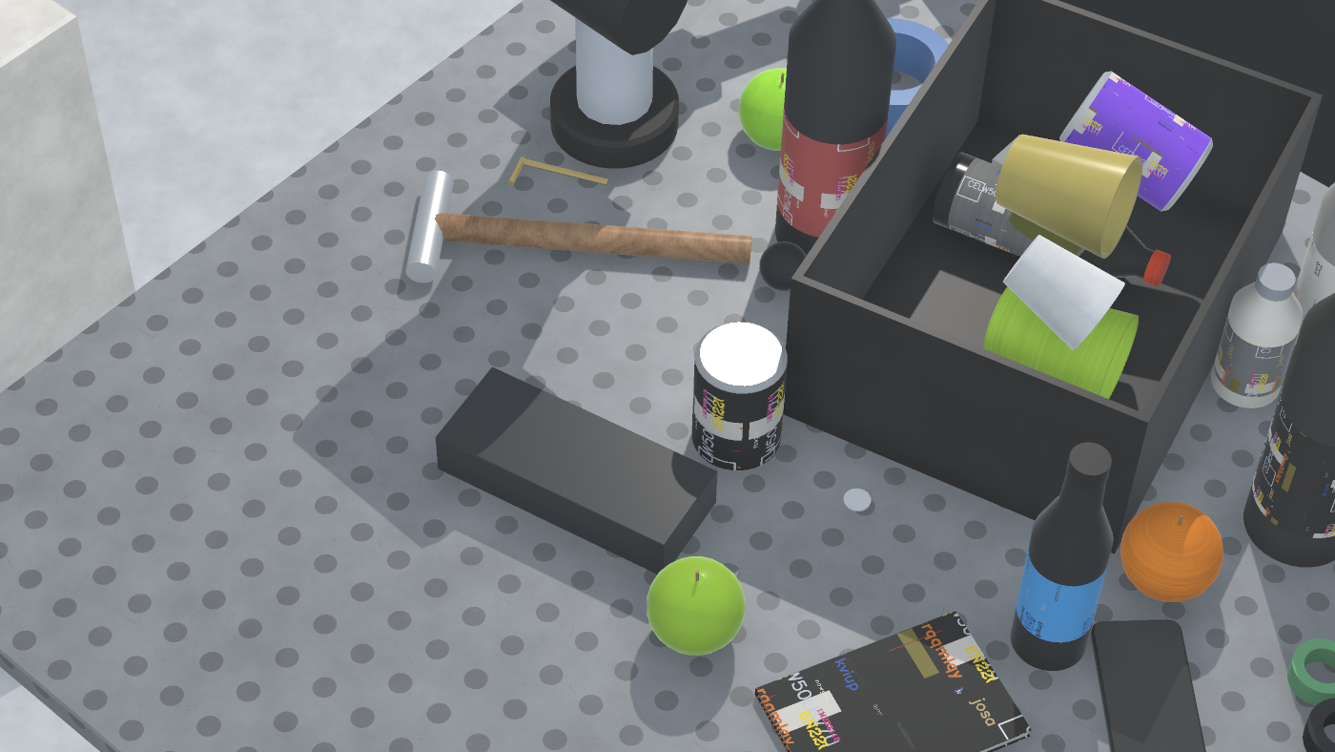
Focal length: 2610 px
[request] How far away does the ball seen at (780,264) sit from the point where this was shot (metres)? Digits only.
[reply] 2.24
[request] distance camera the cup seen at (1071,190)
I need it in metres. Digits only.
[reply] 2.11
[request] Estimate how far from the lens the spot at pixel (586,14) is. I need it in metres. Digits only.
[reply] 2.24
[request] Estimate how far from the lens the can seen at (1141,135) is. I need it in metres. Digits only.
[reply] 2.17
